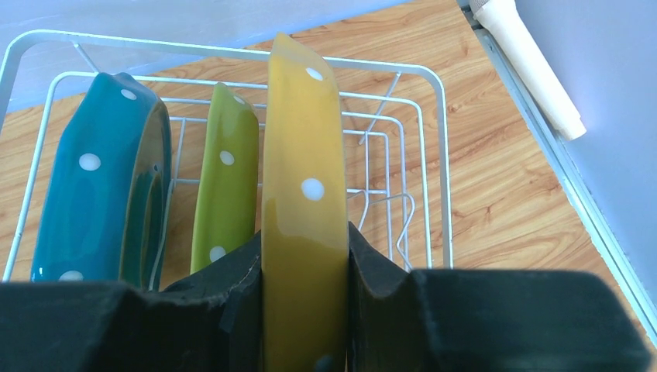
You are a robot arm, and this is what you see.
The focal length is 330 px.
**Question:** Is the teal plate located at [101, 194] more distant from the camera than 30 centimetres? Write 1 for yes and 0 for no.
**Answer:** 0

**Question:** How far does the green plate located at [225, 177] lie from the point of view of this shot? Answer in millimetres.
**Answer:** I'd say 153 millimetres.

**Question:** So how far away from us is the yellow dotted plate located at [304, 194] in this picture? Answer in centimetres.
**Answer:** Close to 9.9 centimetres.

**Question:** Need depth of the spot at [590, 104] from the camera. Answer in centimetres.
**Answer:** I'd estimate 40.7 centimetres.

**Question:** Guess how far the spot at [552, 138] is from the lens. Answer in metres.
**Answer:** Close to 0.426 metres.

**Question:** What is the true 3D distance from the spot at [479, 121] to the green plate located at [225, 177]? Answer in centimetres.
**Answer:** 34.2 centimetres

